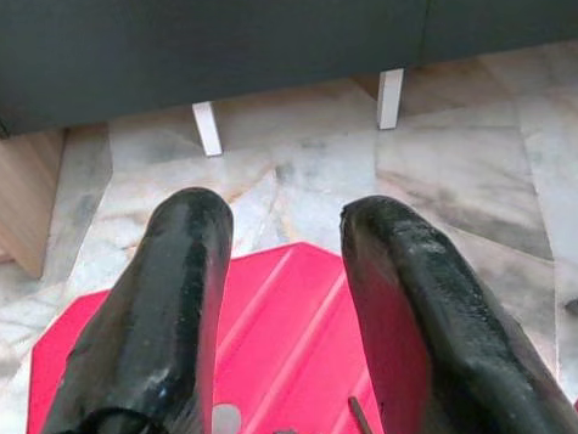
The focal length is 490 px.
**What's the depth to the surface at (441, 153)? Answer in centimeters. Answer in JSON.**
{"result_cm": 105.9}

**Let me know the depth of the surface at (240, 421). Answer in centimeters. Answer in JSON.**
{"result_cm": 30.6}

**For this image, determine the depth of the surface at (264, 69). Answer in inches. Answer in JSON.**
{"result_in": 34.0}

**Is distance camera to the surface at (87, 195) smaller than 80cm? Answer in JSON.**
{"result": false}

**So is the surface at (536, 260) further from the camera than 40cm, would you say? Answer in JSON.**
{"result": true}

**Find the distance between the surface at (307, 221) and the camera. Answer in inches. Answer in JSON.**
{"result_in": 38.2}

